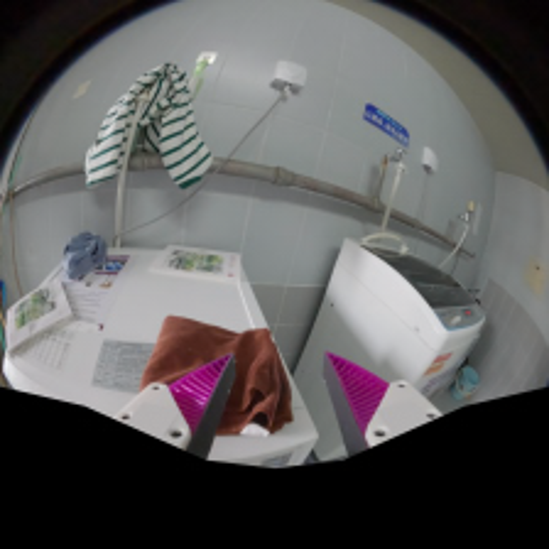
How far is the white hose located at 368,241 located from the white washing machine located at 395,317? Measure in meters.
It's about 0.387 m.
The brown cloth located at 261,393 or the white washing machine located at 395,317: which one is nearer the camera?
The brown cloth.
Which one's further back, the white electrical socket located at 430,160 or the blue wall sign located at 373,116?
The farther one is the white electrical socket.
